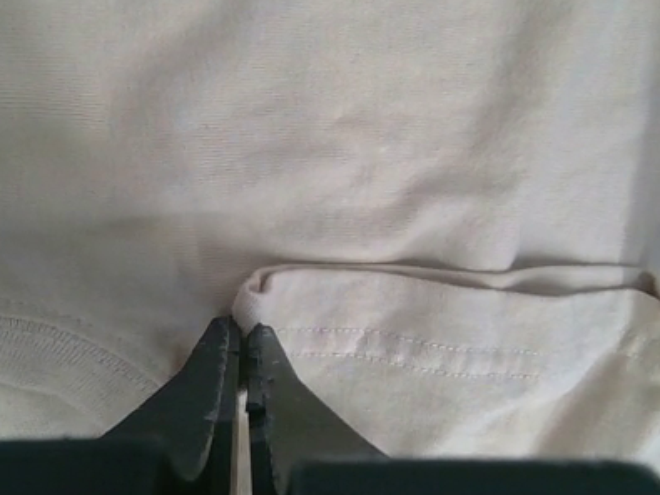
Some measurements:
Between point [398, 174] and point [219, 99], the nearer to the camera turns out to be point [219, 99].
Between point [607, 363] and point [114, 310], the nearer to the camera turns out to be point [114, 310].
Between point [659, 348] and point [293, 149], the nearer to the camera turns out to be point [293, 149].
By my estimate, point [301, 246] is 6 inches from the camera.
The estimated distance from point [114, 310] to point [301, 246] is 2 inches.
distance from point [219, 99] to point [607, 363] is roughly 7 inches
The direct distance between point [398, 174] and point [659, 348] works out to 5 inches.
